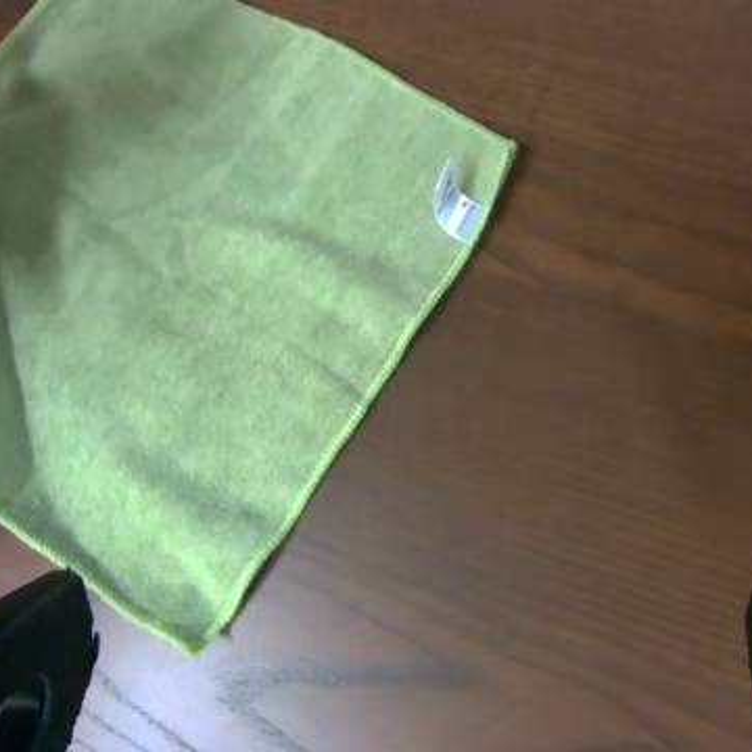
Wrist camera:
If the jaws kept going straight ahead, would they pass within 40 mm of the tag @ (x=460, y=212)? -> yes
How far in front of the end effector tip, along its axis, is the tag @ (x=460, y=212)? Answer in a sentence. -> In the gripper's forward direction, the gap from the tips to the tag @ (x=460, y=212) measures 27.3 cm.
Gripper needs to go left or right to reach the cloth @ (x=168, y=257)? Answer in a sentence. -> With the gripper as reference, the cloth @ (x=168, y=257) sits to the left.
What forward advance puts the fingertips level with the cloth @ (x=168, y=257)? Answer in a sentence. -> Projected onto the approach axis, the distance from the fingertips to the cloth @ (x=168, y=257) comes to 27.6 cm.
